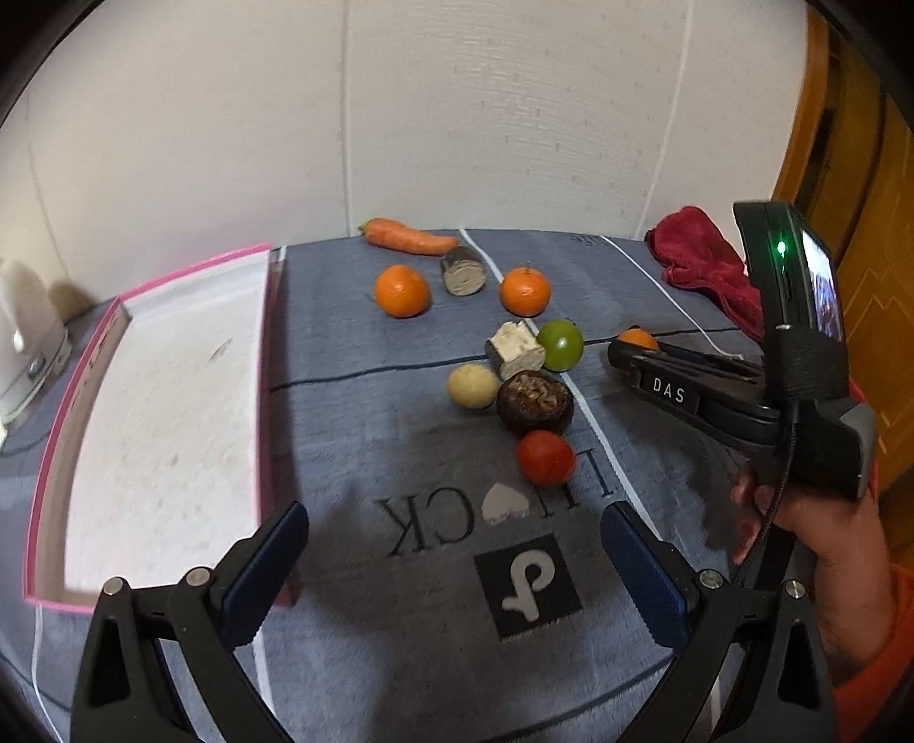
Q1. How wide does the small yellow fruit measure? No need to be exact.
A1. 1 inch

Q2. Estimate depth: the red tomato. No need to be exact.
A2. 6 inches

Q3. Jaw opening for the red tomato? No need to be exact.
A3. 1 inch

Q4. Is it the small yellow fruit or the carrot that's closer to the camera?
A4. the small yellow fruit

